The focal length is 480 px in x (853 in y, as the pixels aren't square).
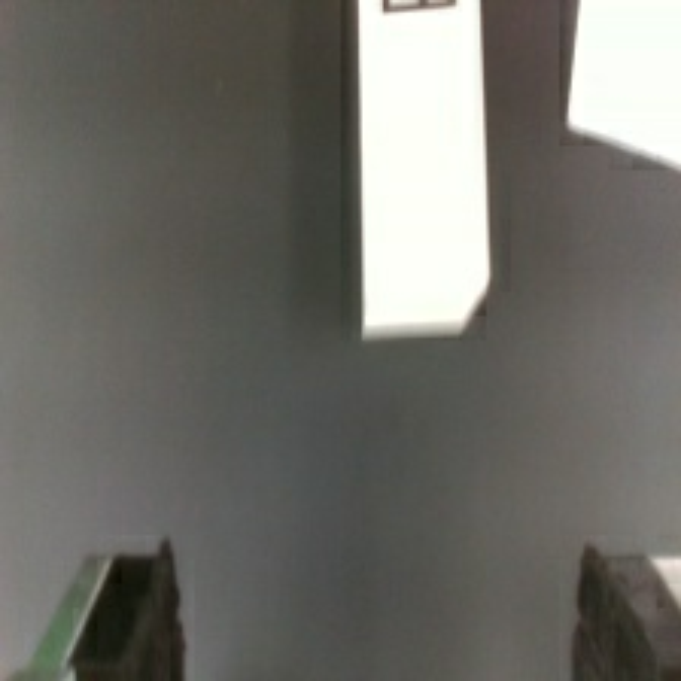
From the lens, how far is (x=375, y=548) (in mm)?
141

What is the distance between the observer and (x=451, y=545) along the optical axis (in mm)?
141

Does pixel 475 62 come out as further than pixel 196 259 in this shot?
No

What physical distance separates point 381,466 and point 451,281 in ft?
0.137

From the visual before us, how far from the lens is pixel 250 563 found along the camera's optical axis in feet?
0.465

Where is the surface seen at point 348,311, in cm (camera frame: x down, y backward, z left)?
(-0.4, -14.8, -0.1)

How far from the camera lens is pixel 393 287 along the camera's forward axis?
11.9 centimetres

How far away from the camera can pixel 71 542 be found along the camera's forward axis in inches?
5.65

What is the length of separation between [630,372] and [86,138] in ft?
0.572

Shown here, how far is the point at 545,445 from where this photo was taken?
142 mm

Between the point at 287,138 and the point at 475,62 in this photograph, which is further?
the point at 287,138

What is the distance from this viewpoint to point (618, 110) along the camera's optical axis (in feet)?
0.497

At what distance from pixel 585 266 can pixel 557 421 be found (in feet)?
0.094

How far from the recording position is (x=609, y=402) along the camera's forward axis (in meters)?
0.143

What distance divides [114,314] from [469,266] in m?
0.108

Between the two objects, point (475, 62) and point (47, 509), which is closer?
point (475, 62)

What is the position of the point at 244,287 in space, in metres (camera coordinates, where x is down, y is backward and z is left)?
(-0.008, -0.150, 0.032)

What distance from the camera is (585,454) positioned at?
14.2cm

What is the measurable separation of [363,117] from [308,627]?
3.24 inches

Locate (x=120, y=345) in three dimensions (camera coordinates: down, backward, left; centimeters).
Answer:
(0.2, -14.9, 7.0)

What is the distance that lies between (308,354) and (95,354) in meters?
0.066
